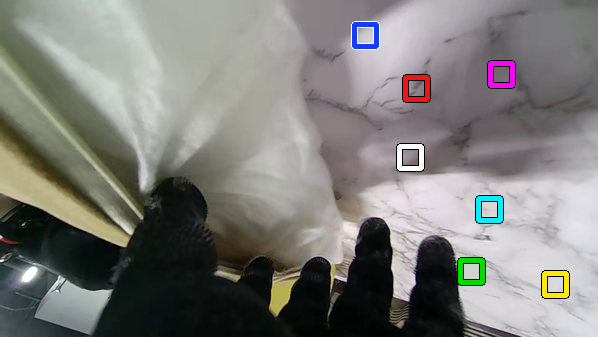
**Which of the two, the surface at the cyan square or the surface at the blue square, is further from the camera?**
the surface at the cyan square

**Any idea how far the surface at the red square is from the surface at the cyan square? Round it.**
11 centimeters

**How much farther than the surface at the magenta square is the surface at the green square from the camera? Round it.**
15 centimeters

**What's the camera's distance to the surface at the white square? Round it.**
16 centimeters

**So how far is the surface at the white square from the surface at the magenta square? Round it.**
7 centimeters

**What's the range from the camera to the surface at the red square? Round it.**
12 centimeters

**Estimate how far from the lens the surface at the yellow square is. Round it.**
20 centimeters

